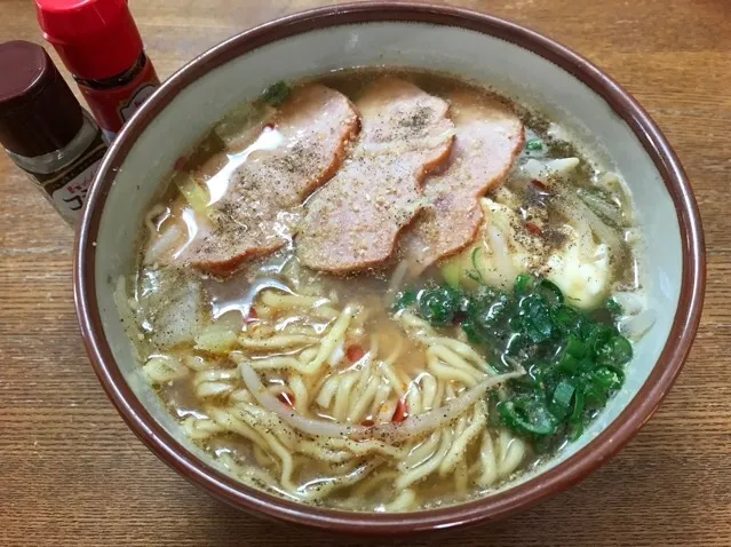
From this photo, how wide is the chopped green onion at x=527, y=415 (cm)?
1.1
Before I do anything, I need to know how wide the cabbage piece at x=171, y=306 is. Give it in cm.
2.4
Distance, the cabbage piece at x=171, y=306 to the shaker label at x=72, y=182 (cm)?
5.2
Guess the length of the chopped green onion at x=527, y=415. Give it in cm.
1.8
